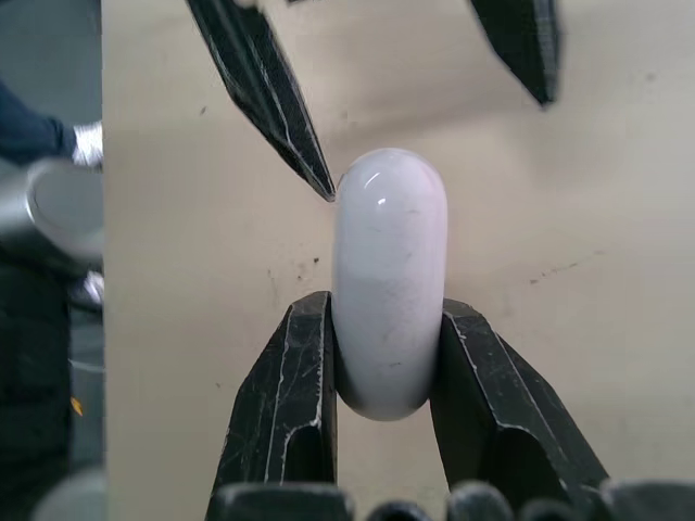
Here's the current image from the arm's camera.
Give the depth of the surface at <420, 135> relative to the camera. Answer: Around 17.2 centimeters.
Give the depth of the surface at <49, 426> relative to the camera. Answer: Around 28.2 centimeters.
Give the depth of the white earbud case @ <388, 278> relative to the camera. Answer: Around 7.2 centimeters.
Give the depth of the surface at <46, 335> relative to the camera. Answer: Around 29.6 centimeters.
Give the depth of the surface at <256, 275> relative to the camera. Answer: Around 16.2 centimeters.
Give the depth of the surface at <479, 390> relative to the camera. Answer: Around 6.3 centimeters.
